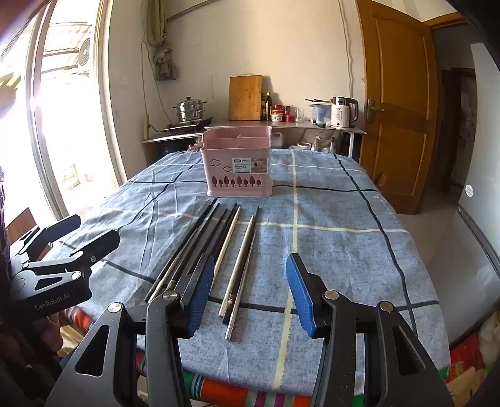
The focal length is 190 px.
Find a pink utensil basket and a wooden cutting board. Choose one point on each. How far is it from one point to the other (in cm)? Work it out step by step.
Pink utensil basket: at (235, 154), depth ≈ 37.5 cm
Wooden cutting board: at (245, 89), depth ≈ 149.9 cm
Offset across the image ≈ 97.8 cm
Depth offset = 149.9 - 37.5 = 112.4 cm
Total distance = sqrt(offset across the image^2 + depth offset^2) = sqrt(97.8^2 + 112.4^2) = 149.0 cm
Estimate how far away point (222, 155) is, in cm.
38.0
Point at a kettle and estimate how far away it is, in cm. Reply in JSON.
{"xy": [342, 119], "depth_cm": 111.7}
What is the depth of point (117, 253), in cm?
27.4
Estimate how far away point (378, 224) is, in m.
0.296
